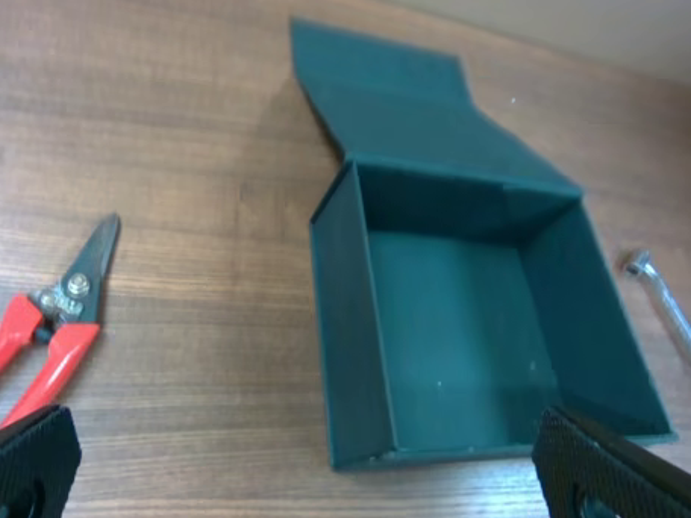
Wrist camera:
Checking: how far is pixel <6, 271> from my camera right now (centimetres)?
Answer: 27.9cm.
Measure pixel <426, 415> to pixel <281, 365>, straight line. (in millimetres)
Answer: 107mm.
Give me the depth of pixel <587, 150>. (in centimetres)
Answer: 57.0cm.
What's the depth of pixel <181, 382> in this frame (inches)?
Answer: 11.4in.
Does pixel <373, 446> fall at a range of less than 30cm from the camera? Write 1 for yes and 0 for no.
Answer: 1
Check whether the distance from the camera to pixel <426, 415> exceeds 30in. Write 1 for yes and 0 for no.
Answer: 0
